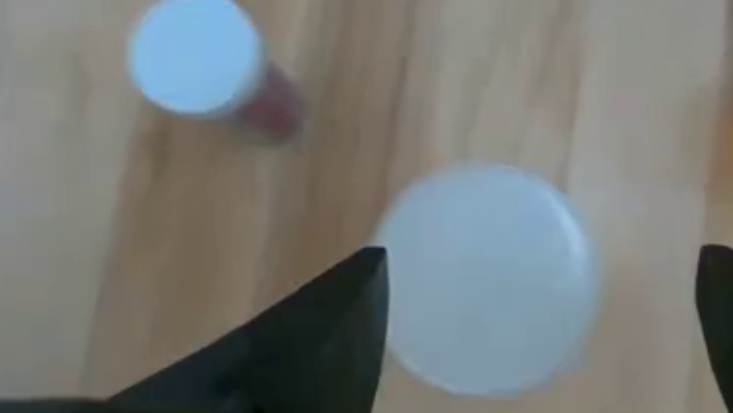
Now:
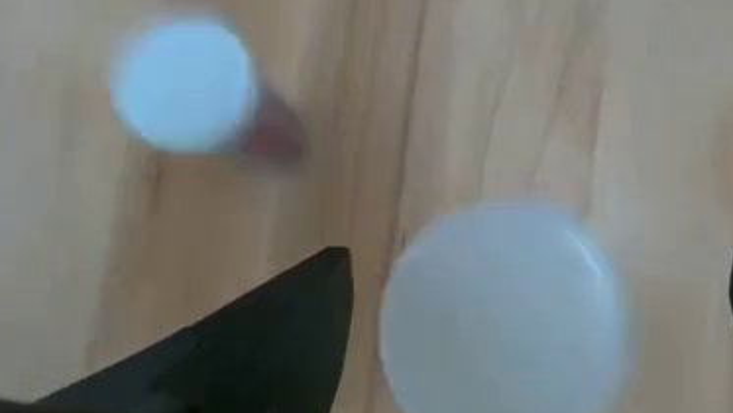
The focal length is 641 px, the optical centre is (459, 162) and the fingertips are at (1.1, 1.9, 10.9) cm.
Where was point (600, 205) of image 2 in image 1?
[576, 184]
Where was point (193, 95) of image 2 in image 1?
[201, 65]
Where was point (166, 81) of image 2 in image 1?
[176, 52]
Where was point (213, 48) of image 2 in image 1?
[223, 20]
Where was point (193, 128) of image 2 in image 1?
[202, 96]
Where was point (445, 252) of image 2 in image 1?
[424, 213]
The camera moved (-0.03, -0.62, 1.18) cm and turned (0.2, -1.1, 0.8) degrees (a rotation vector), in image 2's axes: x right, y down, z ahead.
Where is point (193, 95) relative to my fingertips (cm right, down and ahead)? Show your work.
Same point in image 1: (201, 65)
Lens distortion: small
With the camera's turn undone = (201, 65) rotated by (-0.2, 1.1, -0.8) degrees = (214, 72)
Shift in y = 72 − 95 = -23 px
Pixels from centre = 72 − 162 = -90 px
Depth = (focal length × move down − pixels from centre × move ahead) ÷ shift = (641 × (-0.62) − (-90) × 1.18) ÷ (-23) = (-397.42 − (-106.2)) ÷ (-23) = -291.22 ÷ (-23) = 12.7 cm
Right of the camera = (x − centre x) × depth ÷ focal length = (193 − 459) × 12.7 ÷ 641 = -5.3 cm
Down from the camera = (y − centre y) × depth ÷ focal length = (95 − 162) × 12.7 ÷ 641 = -1.3 cm
Offset = (right, down, depth) − fingertips = (-5.3, -1.3, 12.7) − (1.1, 1.9, 10.9) = (-6.4, -3.2, 1.8) cm
Between the fingers? no
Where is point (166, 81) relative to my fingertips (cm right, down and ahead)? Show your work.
Same point in image 1: (176, 52)
Lens distortion: small
With the camera's turn undone = (176, 52) rotated by (-0.2, 1.1, -0.8) degrees = (189, 59)
Shift in x = 189 − 166 = 23 px
Pixels from centre = 189 − 459 = -270 px
Depth = (focal length × move right − pixels from centre × move ahead) ÷ shift = (641 × (-0.03) − (-270) × 1.18) ÷ 23 = (-19.23 − (-318.6)) ÷ 23 = 299.37 ÷ 23 = 13.0 cm
Right of the camera = (x − centre x) × depth ÷ focal length = (166 − 459) × 13.0 ÷ 641 = -5.9 cm
Down from the camera = (y − centre y) × depth ÷ focal length = (81 − 162) × 13.0 ÷ 641 = -1.6 cm
Offset = (right, down, depth) − fingertips = (-5.9, -1.6, 13.0) − (1.1, 1.9, 10.9) = (-7.0, -3.5, 2.1) cm
Between the fingers? no
